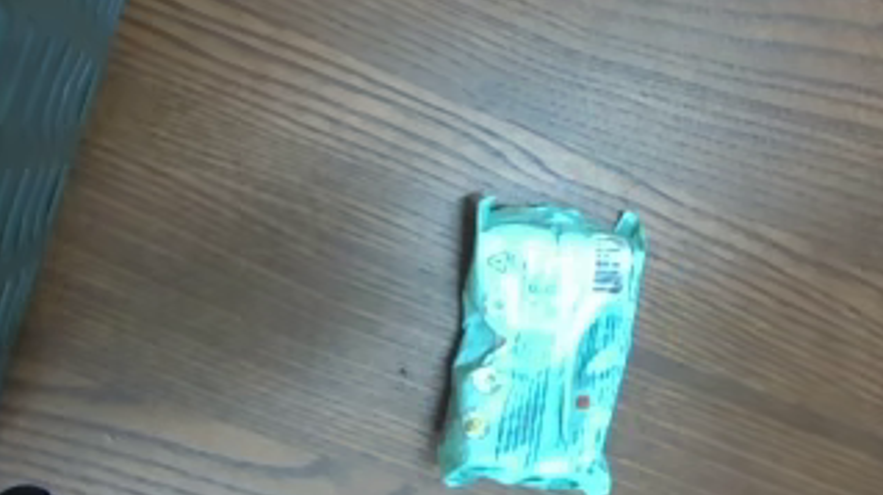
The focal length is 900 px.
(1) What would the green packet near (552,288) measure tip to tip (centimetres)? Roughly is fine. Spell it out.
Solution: Twelve centimetres
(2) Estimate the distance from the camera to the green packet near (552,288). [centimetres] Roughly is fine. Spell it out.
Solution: Thirty-eight centimetres
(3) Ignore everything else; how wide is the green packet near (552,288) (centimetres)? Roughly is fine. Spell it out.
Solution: Seven centimetres
